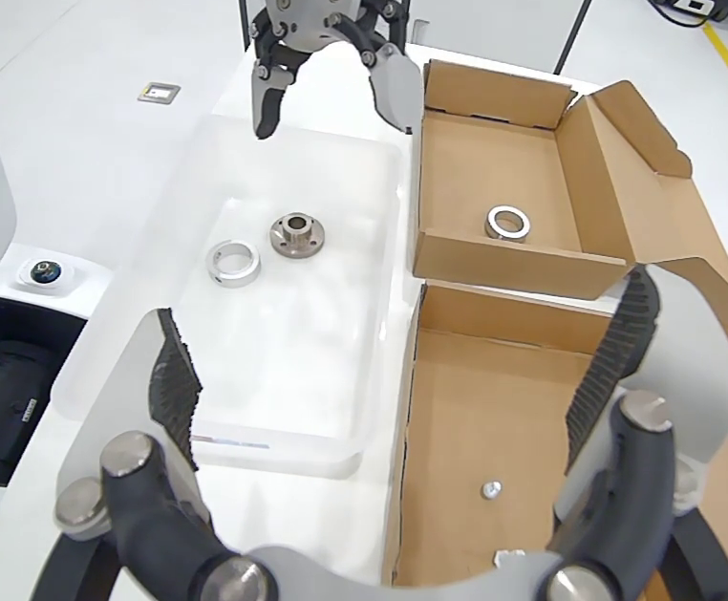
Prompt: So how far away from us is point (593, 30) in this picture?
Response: 243.5 centimetres

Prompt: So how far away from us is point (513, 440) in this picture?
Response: 38.8 centimetres

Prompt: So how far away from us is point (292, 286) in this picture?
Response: 46.0 centimetres

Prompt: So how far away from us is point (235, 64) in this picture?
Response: 192.6 centimetres

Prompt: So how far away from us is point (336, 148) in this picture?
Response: 45.7 centimetres

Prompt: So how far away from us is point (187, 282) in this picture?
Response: 45.2 centimetres

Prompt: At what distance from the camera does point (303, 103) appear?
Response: 62.7 centimetres

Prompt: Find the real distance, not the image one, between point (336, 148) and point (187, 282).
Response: 19.2 centimetres

